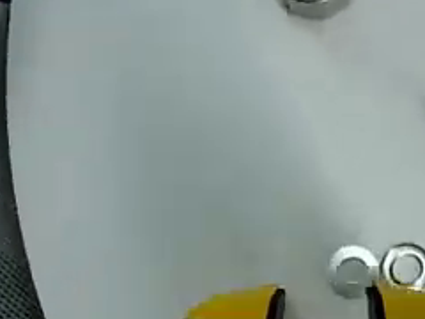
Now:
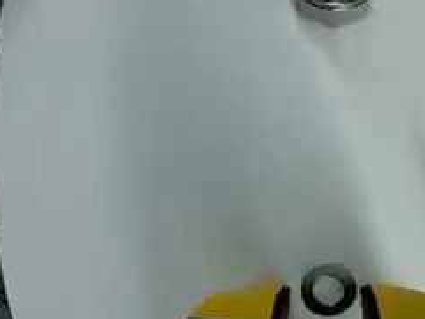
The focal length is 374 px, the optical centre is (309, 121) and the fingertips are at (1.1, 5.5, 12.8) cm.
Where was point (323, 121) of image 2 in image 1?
[329, 98]
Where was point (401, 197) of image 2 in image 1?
[413, 151]
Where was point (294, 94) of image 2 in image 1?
[299, 80]
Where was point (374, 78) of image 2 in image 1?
[365, 56]
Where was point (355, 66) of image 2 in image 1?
[347, 49]
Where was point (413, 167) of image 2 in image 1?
[418, 122]
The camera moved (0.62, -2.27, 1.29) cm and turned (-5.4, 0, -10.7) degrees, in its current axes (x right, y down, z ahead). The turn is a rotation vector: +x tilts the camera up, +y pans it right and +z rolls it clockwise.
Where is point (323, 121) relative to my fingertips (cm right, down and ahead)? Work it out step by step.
Same point in image 1: (329, 98)
Lens distortion: small
Without the rotation = (329, 98) rotated by (5.4, 0, 10.7) degrees = (336, 67)
Disparity in y = 67 - 121 = -54 px
Pixels from centre = 67 - 121 = -54 px
Depth = (focal length * move down - pixels from centre * move ahead) / disparity = (374 * (-2.27) - (-54) * 1.29) / (-54) = (-848.98 - (-69.66)) / (-54) = -779.32 / (-54) = 14.4 cm
Right of the camera = (x - centre x) * depth / focal length = (323 - 309) * 14.4 / 374 = 0.5 cm
Down from the camera = (y - centre y) * depth / focal length = (121 - 121) * 14.4 / 374 = 0.0 cm
From the fingertips = (right, down, depth) - fingertips = (0.5, 0.0, 14.4) - (1.1, 5.5, 12.8) = (-0.6, -5.5, 1.6) cm
Between the fingers? no
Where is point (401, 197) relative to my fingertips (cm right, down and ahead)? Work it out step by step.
Same point in image 1: (413, 151)
Lens distortion: small
Without the rotation = (413, 151) rotated by (5.4, 0, 10.7) degrees = (408, 135)
Disparity in y = 135 - 197 = -62 px
Pixels from centre = 135 - 121 = 14 px
Depth = (focal length * move down - pixels from centre * move ahead) / disparity = (374 * (-2.27) - 14 * 1.29) / (-62) = (-848.98 - 18.06) / (-62) = -867.04 / (-62) = 14.0 cm
Right of the camera ~ 3.6 cm
Down from the camera ~ 3.0 cm
From the fingertips = (right, down, depth) - fingertips = (3.6, 3.0, 14.0) - (1.1, 5.5, 12.8) = (2.5, -2.5, 1.2) cm
Between the fingers? no
